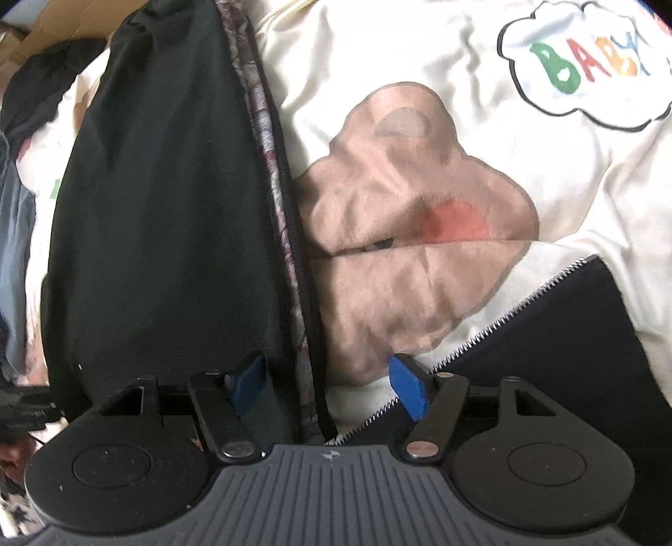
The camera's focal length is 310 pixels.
The spot at pixel (263, 280) is how far from the camera? -> 188 millimeters, roughly.
The spot at pixel (468, 178) is how far from the camera? -> 177 millimeters, roughly.
The spot at pixel (445, 197) is how far from the camera? -> 179 millimeters, roughly.
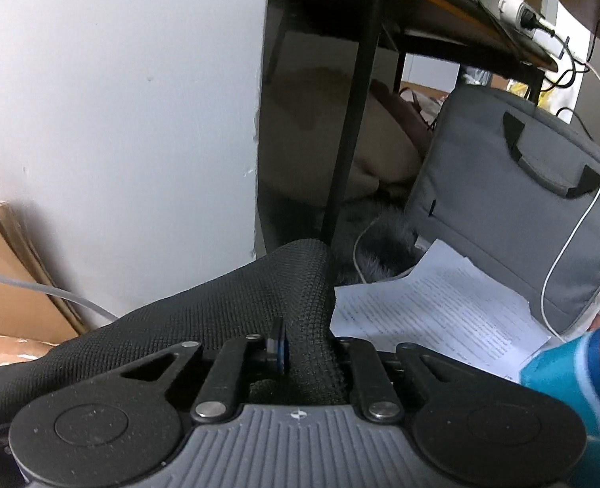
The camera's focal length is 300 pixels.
The spot at pixel (424, 202) is how far from the camera? -> 479 millimeters, roughly.
The spot at pixel (401, 425) is how far from the camera? -> 52 millimeters, roughly.
The spot at pixel (332, 123) is how far from the camera? -> 526 millimeters, roughly.
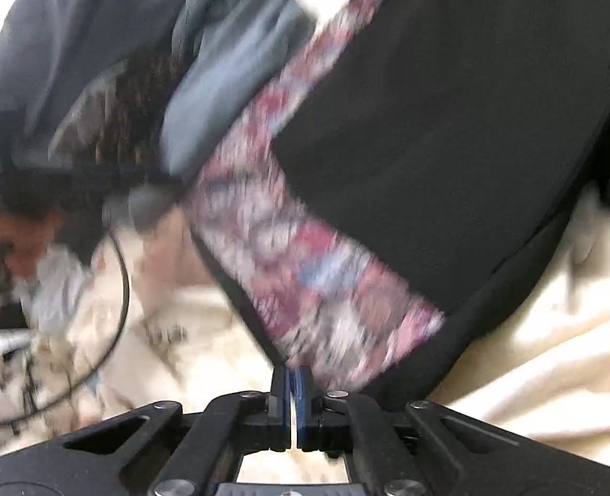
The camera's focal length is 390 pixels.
The spot at pixel (188, 325) is how far from the camera? -> 301 millimeters, roughly.
The spot at pixel (91, 104) is how far from the camera? -> 528 millimeters, roughly.
The spot at pixel (314, 98) is how far from the camera? -> 337 millimeters, roughly.
